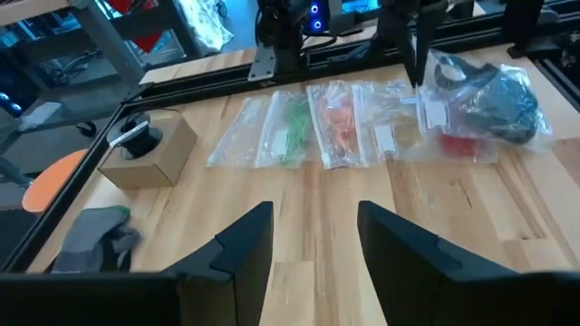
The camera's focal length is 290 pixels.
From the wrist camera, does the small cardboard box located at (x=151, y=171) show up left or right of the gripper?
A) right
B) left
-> B) left
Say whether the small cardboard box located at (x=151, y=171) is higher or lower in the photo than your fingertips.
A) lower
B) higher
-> B) higher
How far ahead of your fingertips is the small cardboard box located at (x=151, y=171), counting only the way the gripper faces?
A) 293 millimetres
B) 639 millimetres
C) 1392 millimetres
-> A) 293 millimetres
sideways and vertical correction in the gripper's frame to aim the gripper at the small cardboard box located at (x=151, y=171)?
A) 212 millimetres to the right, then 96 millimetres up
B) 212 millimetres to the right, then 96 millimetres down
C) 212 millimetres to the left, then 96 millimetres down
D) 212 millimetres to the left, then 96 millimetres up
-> C) 212 millimetres to the left, then 96 millimetres down
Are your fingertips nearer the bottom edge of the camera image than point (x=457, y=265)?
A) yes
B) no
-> B) no
